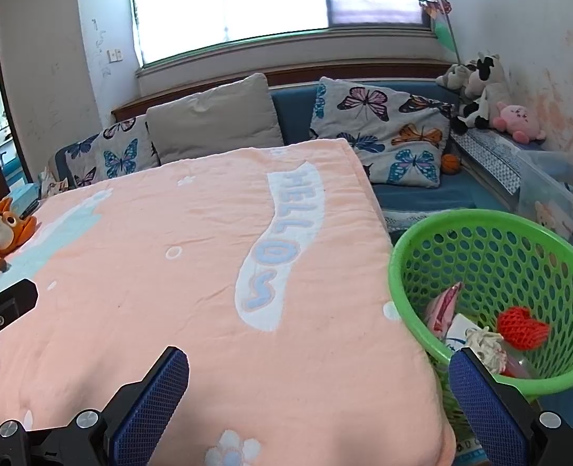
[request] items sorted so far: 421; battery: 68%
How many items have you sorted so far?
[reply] I have sorted 421 items so far.
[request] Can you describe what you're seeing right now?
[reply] I see a surface covered with a pink cloth in front of a cushioned seat under a window, with butterfly-patterned pillows, some plush toys and a basket holding a few small items.
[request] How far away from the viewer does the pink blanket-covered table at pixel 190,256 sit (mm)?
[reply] 412 millimetres
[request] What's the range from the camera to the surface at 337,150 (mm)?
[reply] 658 millimetres
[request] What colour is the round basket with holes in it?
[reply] The round basket is green.
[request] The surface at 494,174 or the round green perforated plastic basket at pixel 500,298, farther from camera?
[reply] The surface at 494,174
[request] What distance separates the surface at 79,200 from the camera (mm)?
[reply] 721 millimetres
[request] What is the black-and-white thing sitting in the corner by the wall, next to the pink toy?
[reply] It's a plush toy that looks like a cow.
